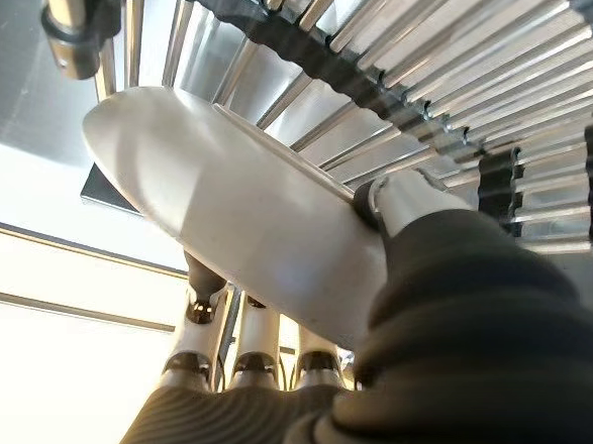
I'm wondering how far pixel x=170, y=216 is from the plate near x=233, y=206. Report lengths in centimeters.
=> 1.8 cm
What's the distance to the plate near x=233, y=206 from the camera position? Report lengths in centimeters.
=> 8.4 cm
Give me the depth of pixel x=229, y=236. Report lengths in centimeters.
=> 8.3 cm
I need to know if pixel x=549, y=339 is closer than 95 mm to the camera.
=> yes
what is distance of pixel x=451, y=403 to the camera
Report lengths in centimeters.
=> 4.2 cm
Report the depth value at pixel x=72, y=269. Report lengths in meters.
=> 0.302 m
